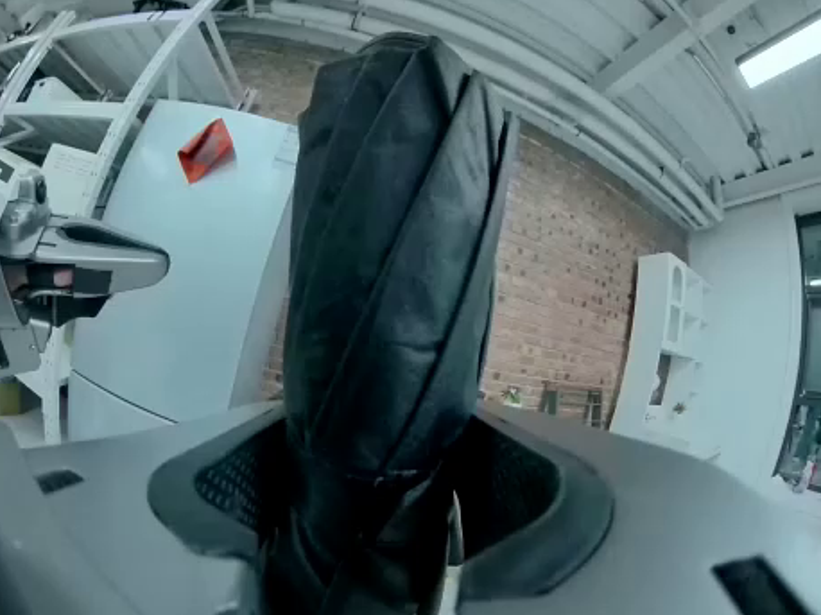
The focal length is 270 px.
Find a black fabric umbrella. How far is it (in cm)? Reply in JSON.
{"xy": [406, 137], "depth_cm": 7.0}
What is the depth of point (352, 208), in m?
0.072
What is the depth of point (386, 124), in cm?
6.9
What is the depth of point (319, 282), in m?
0.076
